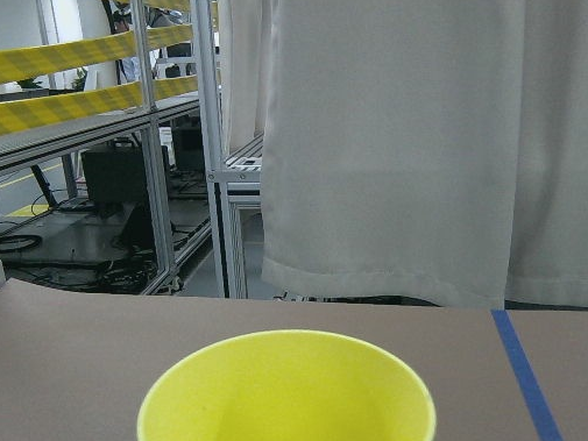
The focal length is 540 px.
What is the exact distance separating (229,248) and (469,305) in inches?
17.34

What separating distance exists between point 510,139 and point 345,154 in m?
0.257

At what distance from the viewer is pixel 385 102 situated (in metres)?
0.878

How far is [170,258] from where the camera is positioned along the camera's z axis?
2.337 metres

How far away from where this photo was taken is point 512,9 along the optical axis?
2.555 ft

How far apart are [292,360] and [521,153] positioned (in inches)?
31.02

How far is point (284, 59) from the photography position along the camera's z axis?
0.883 metres

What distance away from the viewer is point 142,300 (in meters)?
0.434

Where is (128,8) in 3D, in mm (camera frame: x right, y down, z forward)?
(-634, -811, 2098)

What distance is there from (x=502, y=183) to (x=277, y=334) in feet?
2.425

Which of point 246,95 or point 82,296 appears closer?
point 82,296

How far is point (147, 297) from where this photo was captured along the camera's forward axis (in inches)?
17.24

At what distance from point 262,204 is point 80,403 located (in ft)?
2.199

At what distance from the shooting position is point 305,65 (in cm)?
87.7

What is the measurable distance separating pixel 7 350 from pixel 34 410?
82mm

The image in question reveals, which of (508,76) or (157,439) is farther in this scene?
(508,76)

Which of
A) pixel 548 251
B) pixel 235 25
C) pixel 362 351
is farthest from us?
pixel 235 25

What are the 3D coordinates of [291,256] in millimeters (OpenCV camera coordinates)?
(-4, 65, 971)

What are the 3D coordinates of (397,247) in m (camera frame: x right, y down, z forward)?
(0.181, 0.047, 0.946)

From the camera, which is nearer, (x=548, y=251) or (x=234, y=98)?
(x=548, y=251)

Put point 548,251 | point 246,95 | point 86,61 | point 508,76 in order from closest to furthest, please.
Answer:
1. point 508,76
2. point 548,251
3. point 246,95
4. point 86,61

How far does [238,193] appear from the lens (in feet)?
3.238

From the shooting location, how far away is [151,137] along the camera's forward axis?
2.143 m
